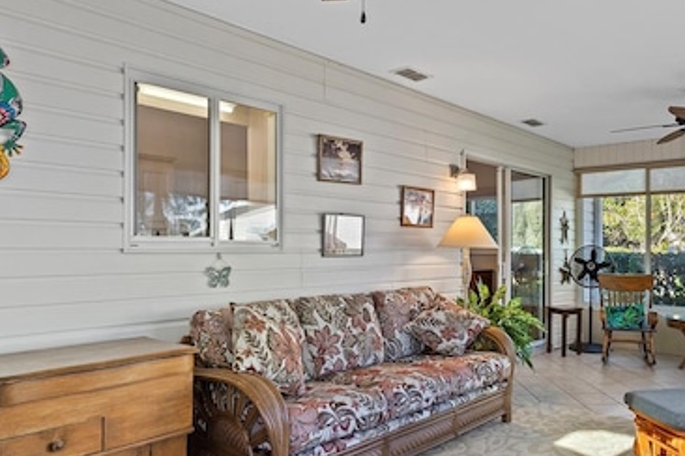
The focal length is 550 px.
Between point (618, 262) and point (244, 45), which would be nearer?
point (244, 45)

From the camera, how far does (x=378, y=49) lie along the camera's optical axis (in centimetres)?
402

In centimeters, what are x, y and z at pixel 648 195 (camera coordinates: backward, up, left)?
(-654, 43, -393)

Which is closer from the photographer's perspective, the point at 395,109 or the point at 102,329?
the point at 102,329

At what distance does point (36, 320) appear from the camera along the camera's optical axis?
2.95 metres

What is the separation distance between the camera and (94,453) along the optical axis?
247cm

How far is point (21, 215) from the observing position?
2.94 meters

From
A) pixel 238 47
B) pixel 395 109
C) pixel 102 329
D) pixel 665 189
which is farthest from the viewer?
pixel 665 189

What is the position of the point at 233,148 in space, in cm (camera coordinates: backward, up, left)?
(-379, 51, 68)

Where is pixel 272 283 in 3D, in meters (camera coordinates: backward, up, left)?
(-3.89, -0.39, 0.45)

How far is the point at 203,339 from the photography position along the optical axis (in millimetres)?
3112

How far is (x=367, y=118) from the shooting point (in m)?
4.57

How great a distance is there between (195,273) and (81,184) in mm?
785

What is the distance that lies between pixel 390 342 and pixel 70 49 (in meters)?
2.61

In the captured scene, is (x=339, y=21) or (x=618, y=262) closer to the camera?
(x=339, y=21)

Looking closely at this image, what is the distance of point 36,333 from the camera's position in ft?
9.67

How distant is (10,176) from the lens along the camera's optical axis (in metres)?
2.93

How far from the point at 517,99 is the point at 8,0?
12.7 ft

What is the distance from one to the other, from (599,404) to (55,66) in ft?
14.3

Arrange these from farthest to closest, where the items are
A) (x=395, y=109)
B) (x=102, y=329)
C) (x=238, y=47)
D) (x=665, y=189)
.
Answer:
1. (x=665, y=189)
2. (x=395, y=109)
3. (x=238, y=47)
4. (x=102, y=329)

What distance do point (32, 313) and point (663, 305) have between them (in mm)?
6487

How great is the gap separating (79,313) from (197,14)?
1885 mm

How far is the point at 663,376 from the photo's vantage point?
16.8 ft
